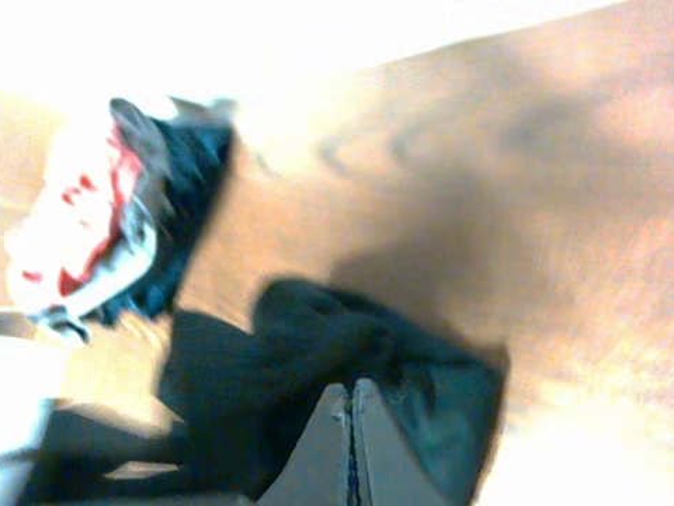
Estimate how far from the lens the spot at (259, 262) is. In inches, please. Reply in plain English.

It's 19.1 inches away.

is the spot at (98, 35) further away than 50 inches from cam

No.

I'm trying to figure out if the spot at (510, 219) or the spot at (52, 106) is closer to the camera. Which? Reply in plain English.

Pretty sure it's the spot at (510, 219).

how far between the spot at (510, 219) and the spot at (52, 106)
In inches, please. Reply in plain English.

roughly 36.3 inches

Which is further off, the spot at (312, 332) or the spot at (83, 132)? Reply in plain English.

The spot at (83, 132) is farther.

Estimate the camera's range to the spot at (52, 194). In inches, please. Reply in plain English.

About 22.0 inches.

